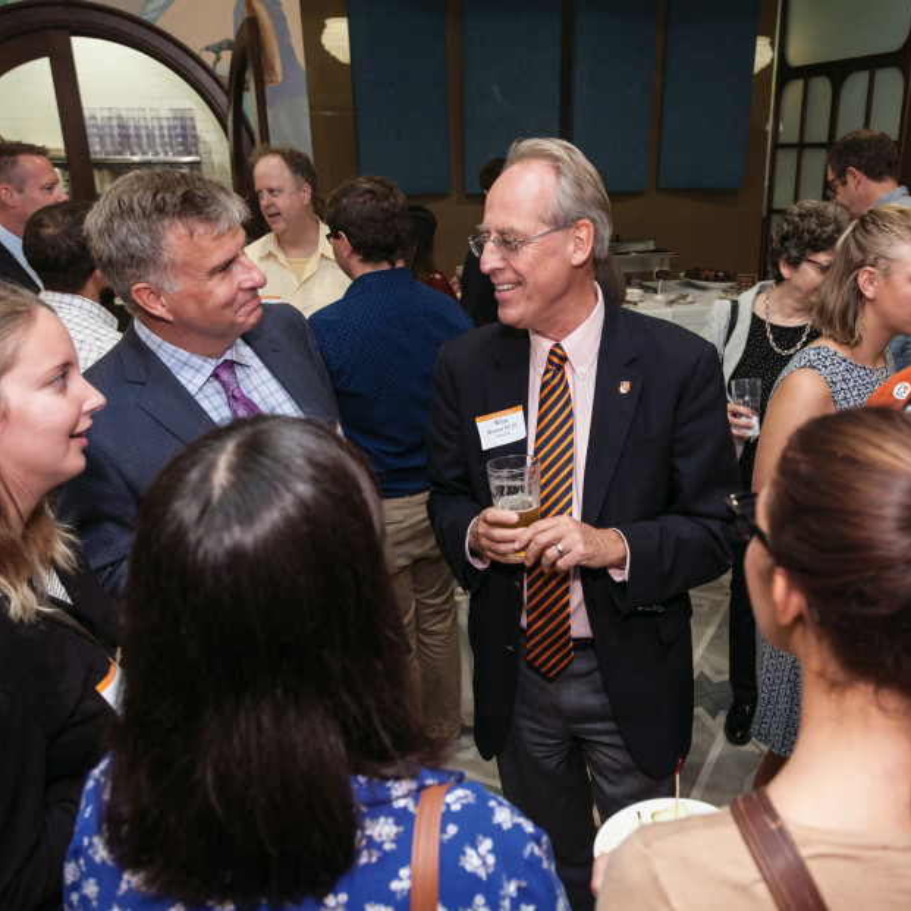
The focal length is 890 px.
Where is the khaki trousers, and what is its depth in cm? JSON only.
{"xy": [424, 611], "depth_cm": 210.5}
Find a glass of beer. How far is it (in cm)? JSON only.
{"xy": [515, 487], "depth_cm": 123.4}
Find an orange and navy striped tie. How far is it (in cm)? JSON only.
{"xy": [555, 500], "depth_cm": 133.9}
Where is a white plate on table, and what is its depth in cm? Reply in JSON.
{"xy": [643, 817], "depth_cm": 101.8}
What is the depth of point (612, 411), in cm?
131.6
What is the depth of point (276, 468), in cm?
71.0
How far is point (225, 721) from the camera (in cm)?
70.4
